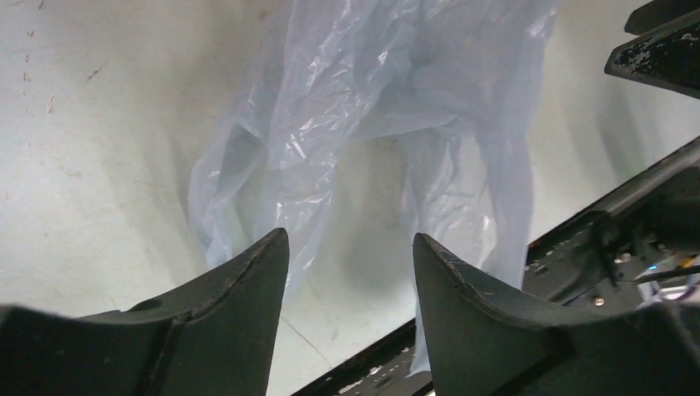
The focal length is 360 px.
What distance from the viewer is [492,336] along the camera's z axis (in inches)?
2.59

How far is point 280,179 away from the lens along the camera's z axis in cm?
25.8

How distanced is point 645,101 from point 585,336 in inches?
20.10

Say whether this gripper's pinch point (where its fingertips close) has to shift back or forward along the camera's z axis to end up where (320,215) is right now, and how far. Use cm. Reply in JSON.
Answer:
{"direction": "forward", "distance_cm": 12.5}

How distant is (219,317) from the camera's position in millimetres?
77

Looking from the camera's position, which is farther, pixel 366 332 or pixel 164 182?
pixel 366 332

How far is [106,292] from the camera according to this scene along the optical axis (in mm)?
225

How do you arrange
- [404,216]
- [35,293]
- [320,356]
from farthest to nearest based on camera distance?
[404,216]
[320,356]
[35,293]

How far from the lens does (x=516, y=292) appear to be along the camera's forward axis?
87 millimetres

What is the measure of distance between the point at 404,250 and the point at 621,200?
276 millimetres

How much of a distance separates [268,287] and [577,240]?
36.5 cm

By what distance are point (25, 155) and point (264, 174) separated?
0.467 ft

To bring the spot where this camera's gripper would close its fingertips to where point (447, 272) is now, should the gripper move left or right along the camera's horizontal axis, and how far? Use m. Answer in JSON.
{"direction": "right", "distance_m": 0.028}

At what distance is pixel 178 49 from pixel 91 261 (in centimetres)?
15.2

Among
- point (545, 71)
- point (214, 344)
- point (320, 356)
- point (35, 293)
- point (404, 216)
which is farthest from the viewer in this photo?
point (545, 71)

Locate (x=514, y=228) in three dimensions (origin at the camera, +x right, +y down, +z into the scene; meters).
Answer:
(0.109, 0.020, 0.237)

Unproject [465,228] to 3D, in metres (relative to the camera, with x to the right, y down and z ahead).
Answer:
(0.104, 0.026, 0.324)

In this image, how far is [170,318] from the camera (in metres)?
0.062

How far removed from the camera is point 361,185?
28.9cm

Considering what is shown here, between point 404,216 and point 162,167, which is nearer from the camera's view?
point 162,167

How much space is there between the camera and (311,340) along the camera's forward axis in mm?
273

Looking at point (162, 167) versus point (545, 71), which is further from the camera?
point (545, 71)

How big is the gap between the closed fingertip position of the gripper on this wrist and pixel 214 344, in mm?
82

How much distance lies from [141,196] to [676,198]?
523 millimetres

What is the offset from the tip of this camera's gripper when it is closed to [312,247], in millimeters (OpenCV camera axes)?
(-29, 19, 123)

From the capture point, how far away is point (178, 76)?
0.797 ft

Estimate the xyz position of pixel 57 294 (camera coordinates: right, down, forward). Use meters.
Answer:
(-0.182, 0.059, 0.217)
